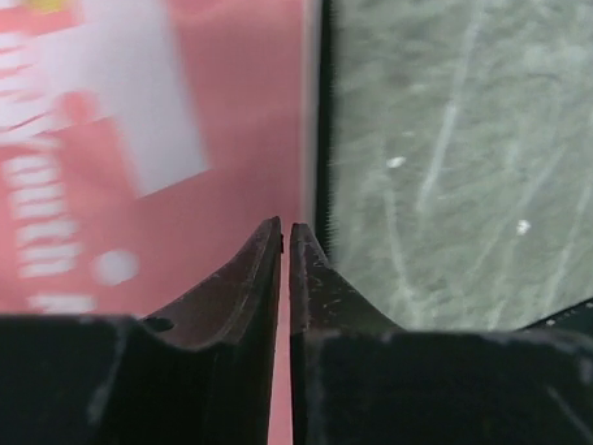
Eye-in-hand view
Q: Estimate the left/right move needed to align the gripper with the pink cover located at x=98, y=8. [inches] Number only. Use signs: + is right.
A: -2
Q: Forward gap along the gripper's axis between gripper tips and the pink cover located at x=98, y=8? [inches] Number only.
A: 2
